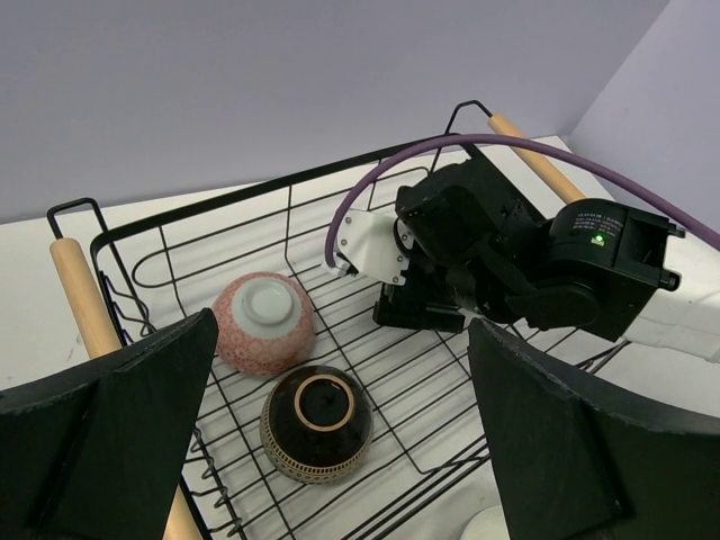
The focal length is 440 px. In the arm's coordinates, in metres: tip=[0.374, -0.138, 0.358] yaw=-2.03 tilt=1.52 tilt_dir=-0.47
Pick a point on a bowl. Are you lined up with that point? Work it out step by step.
Bowl: pixel (316, 419)
Spot straight below the gripper: (276, 496)
Error right in the picture ≈ 0.024 m
Error up in the picture ≈ 0.050 m
Picture right, in the arm's axes = (cos(yaw), sin(yaw)) = (cos(-2.03), sin(-2.03)) = (-0.443, -0.896)
Picture up, in the arm's axes = (-sin(yaw), cos(yaw)) = (0.896, -0.443)
Move = error right × picture right + error up × picture up = 0.024 × (-0.443, -0.896) + 0.050 × (0.896, -0.443) = (0.034, -0.044) m
Goal = tip + move = (0.374, -0.138) + (0.034, -0.044) = (0.408, -0.182) m
Distance to move = √(0.034² + (-0.044)²) = 0.056 m
Lined up (within 0.02 m)? 0.056 ≥ 0.02, so no
